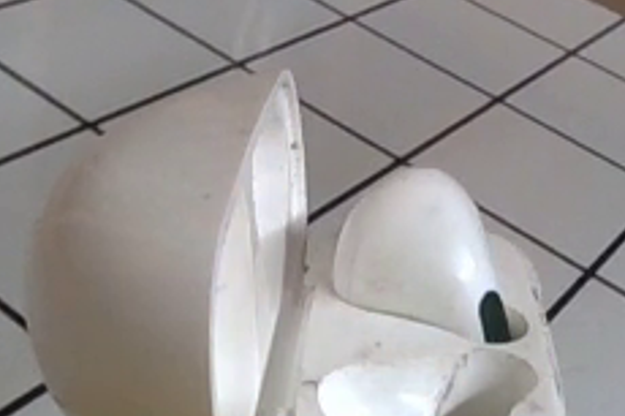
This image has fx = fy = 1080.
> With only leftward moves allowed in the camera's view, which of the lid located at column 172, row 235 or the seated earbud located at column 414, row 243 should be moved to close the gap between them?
the seated earbud
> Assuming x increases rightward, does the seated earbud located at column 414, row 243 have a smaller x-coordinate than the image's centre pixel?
no
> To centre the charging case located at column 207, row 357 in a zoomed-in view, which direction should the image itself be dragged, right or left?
right
